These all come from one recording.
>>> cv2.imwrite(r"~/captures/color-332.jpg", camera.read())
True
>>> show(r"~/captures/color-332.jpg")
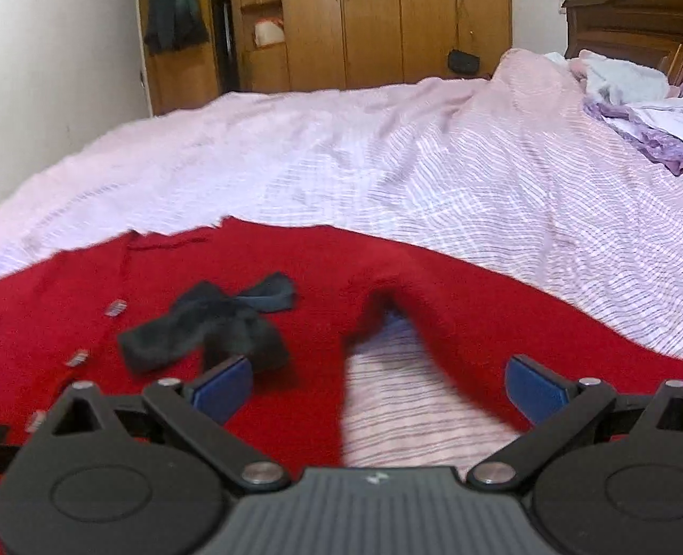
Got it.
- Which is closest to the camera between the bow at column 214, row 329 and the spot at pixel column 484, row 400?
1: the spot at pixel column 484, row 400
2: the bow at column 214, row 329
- 1
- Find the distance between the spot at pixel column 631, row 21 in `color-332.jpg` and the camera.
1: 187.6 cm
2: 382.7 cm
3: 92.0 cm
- 3
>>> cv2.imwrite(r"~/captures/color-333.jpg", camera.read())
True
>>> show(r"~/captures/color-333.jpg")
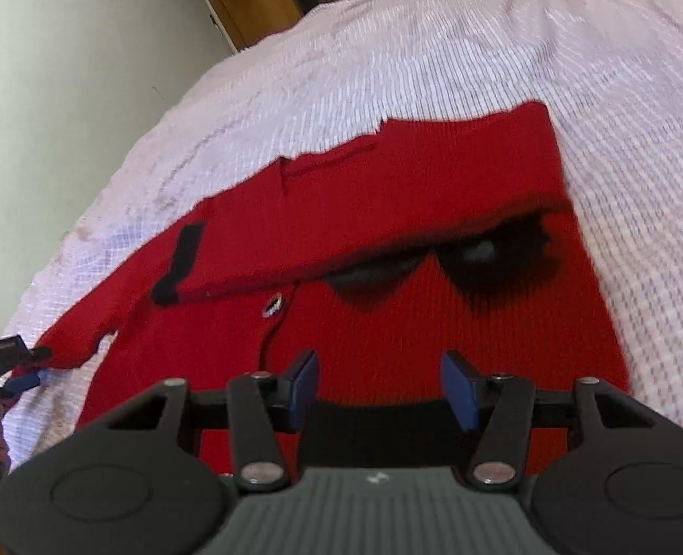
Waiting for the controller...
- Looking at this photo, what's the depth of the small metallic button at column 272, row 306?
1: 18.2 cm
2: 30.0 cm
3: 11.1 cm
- 2
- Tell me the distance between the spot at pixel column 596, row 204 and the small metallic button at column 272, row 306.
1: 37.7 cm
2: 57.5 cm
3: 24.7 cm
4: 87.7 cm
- 3
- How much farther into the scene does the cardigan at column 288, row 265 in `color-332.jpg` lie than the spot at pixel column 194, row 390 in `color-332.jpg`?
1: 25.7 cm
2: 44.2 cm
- 1
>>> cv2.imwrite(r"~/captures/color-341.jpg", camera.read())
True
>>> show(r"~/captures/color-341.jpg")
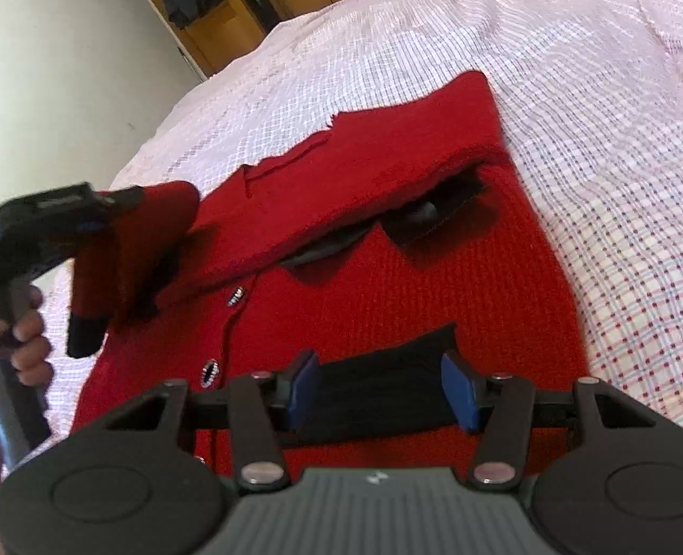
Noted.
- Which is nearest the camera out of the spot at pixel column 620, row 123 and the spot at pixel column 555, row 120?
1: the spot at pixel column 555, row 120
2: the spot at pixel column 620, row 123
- 2
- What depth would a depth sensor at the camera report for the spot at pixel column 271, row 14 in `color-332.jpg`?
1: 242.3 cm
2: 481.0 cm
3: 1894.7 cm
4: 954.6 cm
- 1
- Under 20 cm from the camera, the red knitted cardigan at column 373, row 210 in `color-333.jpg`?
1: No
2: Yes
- 1
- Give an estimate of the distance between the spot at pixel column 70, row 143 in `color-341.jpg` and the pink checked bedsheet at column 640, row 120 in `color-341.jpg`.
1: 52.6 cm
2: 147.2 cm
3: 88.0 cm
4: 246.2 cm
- 4
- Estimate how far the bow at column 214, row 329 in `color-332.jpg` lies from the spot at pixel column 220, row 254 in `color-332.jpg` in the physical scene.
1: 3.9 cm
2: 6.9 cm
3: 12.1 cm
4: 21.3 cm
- 3
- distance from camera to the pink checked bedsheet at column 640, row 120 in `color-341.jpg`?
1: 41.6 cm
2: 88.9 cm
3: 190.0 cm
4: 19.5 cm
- 4
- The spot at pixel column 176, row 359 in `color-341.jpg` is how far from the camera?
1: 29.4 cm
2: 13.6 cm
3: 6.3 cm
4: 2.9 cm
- 1
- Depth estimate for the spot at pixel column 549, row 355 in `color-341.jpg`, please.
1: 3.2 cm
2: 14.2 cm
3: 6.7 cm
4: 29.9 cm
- 2
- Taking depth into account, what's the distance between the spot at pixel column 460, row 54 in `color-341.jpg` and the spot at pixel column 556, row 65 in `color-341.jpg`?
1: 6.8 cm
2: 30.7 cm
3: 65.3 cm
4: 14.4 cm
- 4
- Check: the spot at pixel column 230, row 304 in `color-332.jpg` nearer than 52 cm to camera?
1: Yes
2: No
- 1
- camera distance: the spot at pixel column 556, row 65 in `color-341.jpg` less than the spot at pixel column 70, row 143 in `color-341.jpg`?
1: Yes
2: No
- 1
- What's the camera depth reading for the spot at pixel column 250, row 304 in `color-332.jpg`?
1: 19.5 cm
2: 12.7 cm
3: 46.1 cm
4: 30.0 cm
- 4
